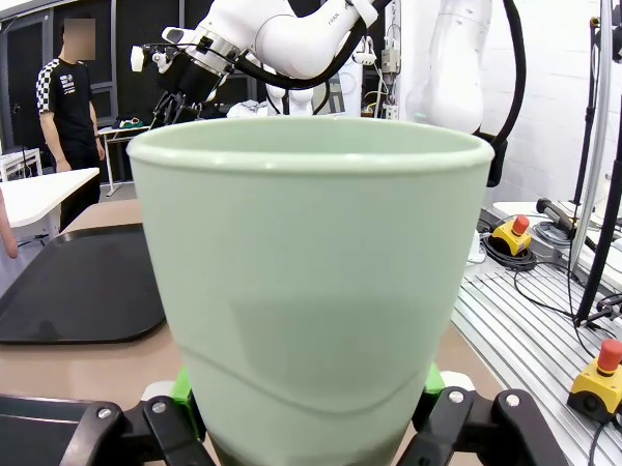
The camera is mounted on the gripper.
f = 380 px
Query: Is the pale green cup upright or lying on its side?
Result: The pale green cup is upright.
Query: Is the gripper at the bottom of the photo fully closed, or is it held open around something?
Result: The gripper is held open around an object, with its fingers on either side of it.
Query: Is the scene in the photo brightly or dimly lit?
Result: The scene is brightly lit.
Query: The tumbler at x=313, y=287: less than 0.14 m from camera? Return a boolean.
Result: True
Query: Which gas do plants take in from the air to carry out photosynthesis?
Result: Plants take in carbon dioxide for photosynthesis.
